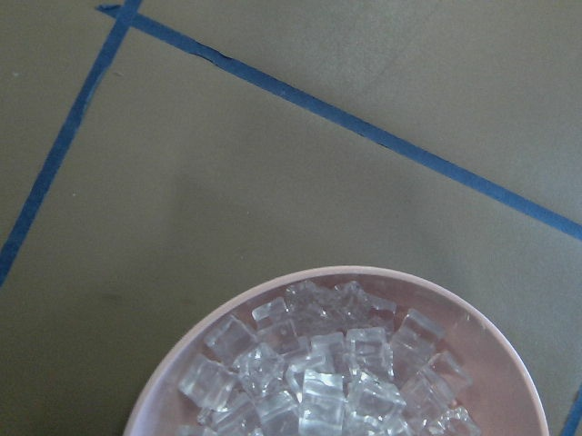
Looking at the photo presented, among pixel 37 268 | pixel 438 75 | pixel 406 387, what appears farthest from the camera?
pixel 438 75

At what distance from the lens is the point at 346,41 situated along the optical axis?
0.951ft

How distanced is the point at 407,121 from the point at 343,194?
0.069 metres

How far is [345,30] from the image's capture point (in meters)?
0.290

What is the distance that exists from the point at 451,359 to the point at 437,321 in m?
0.025

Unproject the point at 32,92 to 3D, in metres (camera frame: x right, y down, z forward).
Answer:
(-0.168, -0.080, 0.270)

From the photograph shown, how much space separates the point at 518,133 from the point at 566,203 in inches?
2.45

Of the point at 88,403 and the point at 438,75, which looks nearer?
the point at 88,403

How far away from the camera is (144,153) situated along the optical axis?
27.7 centimetres

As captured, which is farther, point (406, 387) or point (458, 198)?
point (458, 198)

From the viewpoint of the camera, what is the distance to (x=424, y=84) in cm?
29.5

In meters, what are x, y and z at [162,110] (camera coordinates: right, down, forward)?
(-0.086, -0.070, 0.278)

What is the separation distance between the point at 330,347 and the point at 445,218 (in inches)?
5.06

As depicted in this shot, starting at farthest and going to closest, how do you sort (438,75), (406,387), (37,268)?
1. (438,75)
2. (37,268)
3. (406,387)

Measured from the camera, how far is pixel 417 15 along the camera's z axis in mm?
295

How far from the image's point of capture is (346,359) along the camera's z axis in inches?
9.13

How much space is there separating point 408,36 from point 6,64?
26.8 centimetres

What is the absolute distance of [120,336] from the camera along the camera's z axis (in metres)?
0.275

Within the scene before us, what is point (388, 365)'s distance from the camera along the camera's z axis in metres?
0.235

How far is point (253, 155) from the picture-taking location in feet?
0.931

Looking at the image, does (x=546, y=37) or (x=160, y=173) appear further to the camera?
(x=546, y=37)

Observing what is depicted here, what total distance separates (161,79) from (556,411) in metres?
0.365

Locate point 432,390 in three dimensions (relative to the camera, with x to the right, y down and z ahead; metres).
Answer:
(0.079, 0.098, 0.237)
